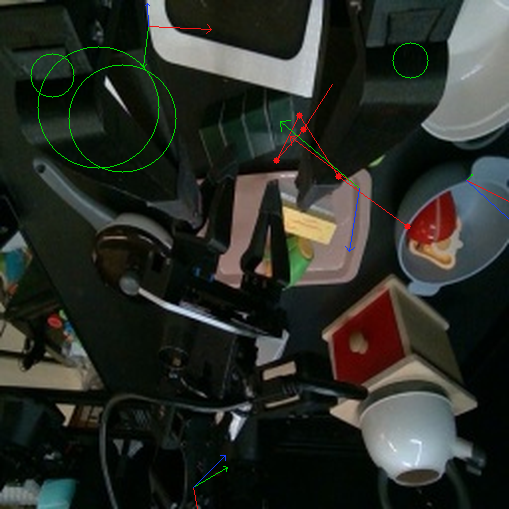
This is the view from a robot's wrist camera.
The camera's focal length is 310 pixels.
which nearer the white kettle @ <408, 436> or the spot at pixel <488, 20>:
the spot at pixel <488, 20>
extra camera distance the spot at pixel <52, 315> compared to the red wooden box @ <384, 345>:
27.2 cm
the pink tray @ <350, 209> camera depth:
39.3 cm
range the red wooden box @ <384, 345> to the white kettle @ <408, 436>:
9.1 cm
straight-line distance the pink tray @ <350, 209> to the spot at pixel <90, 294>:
41.9 cm
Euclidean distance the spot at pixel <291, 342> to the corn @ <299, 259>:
21.3 cm
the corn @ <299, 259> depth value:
38.6 cm
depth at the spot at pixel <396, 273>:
45.4 cm
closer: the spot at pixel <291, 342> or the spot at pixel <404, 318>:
the spot at pixel <404, 318>
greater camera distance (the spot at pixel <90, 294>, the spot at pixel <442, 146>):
the spot at pixel <90, 294>
